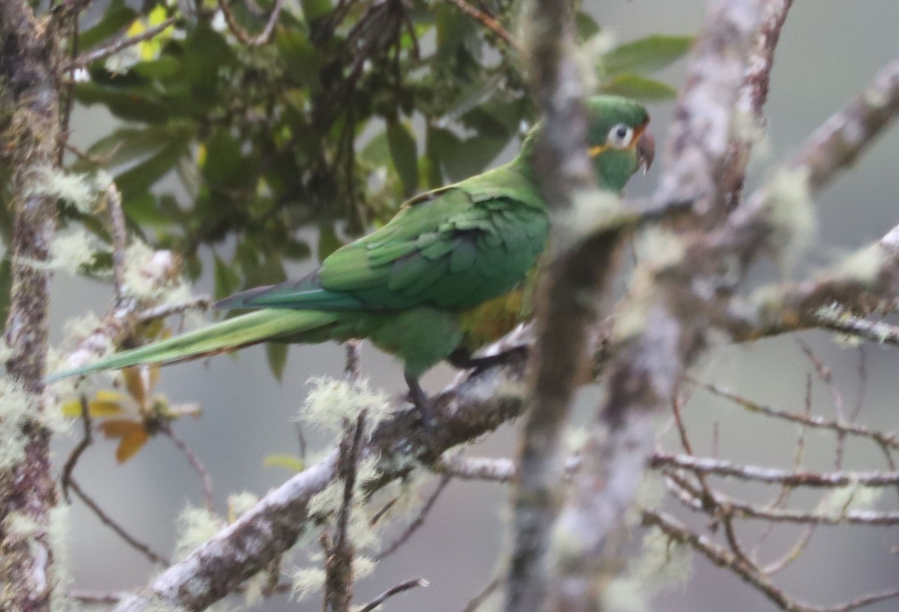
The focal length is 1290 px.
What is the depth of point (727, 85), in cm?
41.0
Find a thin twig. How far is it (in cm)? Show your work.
Pixel: (117, 239)
Edges: (113, 183), (120, 304)
Apparent size = √((120 − 113)² + (304 − 183)²) = 121 px
Actual size ≈ 6.3 cm
Distance = focal length × actual size ÷ apparent size = 1290 × 6.3 ÷ 121 = 67.2 cm
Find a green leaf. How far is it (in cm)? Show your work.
Pixel: (134, 143)
Edges: (73, 165), (193, 125)
Apparent size = √((193 − 73)² + (165 − 125)²) = 126 px
Actual size ≈ 7.8 cm
Distance = focal length × actual size ÷ apparent size = 1290 × 7.8 ÷ 126 = 79.9 cm
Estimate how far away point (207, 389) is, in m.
1.057
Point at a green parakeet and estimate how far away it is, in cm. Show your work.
Pixel: (423, 267)
Edges: (46, 379), (652, 150)
Apparent size = √((652 − 46)² + (379 − 150)²) = 648 px
Actual size ≈ 34.4 cm
Distance = focal length × actual size ÷ apparent size = 1290 × 34.4 ÷ 648 = 68.5 cm
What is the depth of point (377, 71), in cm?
79.5
